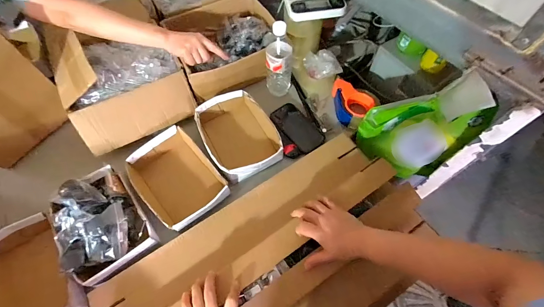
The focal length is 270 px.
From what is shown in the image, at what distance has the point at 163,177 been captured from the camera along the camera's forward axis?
693 millimetres

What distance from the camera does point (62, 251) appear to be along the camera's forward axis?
1.756 feet

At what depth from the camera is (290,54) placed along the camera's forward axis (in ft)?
2.31

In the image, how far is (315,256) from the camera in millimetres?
493

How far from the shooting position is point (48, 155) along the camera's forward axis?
31.52 inches

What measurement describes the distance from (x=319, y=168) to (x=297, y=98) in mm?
252

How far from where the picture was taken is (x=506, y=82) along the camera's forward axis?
18.45 inches

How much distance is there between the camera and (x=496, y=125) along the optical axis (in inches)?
20.77

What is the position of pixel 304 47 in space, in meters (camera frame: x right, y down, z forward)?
(0.099, -0.329, 0.830)

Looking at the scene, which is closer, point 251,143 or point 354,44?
point 251,143

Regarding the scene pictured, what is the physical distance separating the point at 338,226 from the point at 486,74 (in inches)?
14.79

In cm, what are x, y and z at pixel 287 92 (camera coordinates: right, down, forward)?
(4.8, -18.7, 82.8)

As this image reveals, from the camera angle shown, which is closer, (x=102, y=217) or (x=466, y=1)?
(x=466, y=1)

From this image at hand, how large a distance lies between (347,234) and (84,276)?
0.53 m

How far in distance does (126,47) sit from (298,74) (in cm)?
53.1

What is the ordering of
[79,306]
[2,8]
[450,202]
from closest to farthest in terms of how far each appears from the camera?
[79,306]
[2,8]
[450,202]

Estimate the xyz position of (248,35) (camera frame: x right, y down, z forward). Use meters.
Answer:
(-0.071, -0.348, 0.784)

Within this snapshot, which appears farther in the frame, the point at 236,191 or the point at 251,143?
the point at 251,143

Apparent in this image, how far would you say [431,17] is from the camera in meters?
0.53

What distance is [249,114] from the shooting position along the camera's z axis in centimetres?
79.8

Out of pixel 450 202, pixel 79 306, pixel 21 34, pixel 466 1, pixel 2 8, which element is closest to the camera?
pixel 466 1

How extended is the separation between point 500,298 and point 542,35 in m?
0.37

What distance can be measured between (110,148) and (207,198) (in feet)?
0.95
